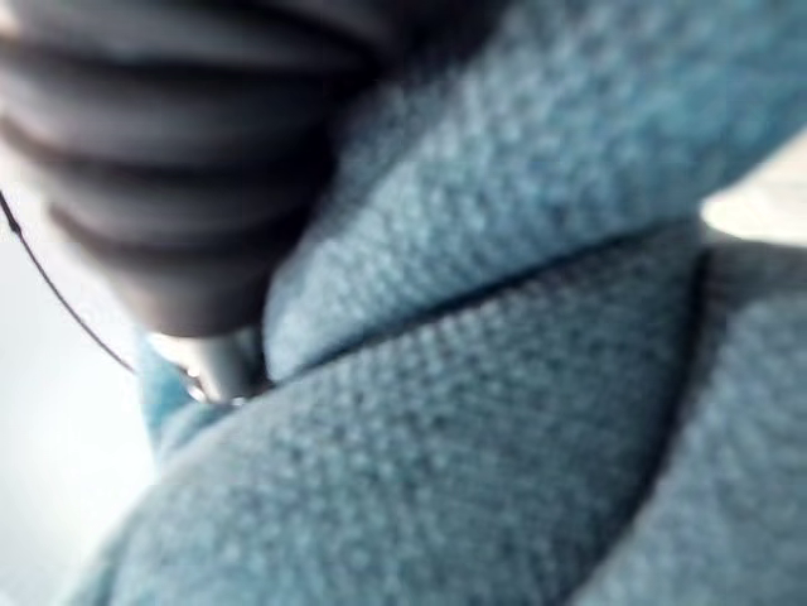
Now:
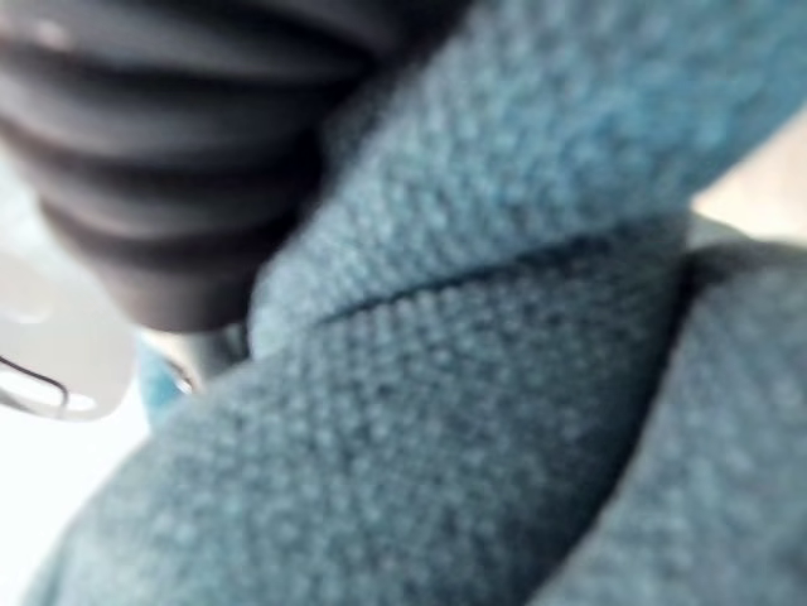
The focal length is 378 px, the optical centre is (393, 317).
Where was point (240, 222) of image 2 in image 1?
on the gripper
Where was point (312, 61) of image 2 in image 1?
on the gripper
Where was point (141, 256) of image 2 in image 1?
on the gripper
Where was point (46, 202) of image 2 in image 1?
on the gripper
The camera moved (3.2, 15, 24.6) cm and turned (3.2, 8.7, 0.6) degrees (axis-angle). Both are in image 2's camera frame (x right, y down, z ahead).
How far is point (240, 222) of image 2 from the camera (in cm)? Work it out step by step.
Match in image 1: it moves with the camera, so can't triangulate
Estimated depth ≈ 6.4 cm
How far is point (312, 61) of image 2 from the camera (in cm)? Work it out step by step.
Match in image 1: it moves with the camera, so can't triangulate
Estimated depth ≈ 5.5 cm
